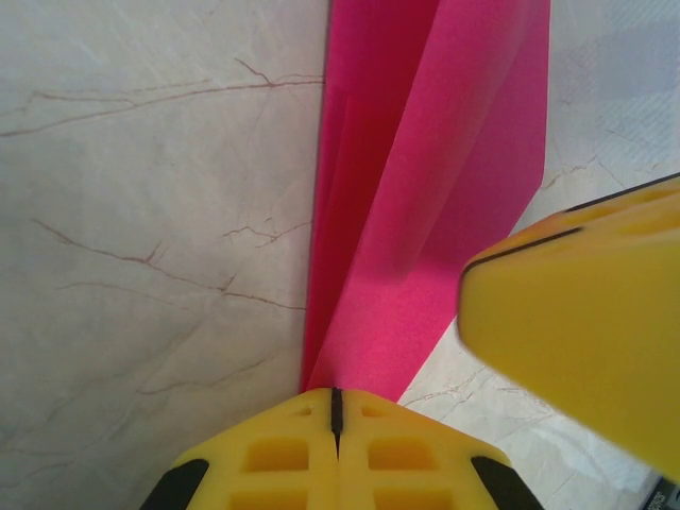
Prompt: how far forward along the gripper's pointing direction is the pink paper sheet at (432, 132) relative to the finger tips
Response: 4.1 cm.

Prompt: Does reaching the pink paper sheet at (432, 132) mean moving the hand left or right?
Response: Right.

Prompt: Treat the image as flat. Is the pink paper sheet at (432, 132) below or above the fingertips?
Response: Above.

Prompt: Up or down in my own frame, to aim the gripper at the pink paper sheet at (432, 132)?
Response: Up.

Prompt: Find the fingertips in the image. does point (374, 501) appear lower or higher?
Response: Lower.

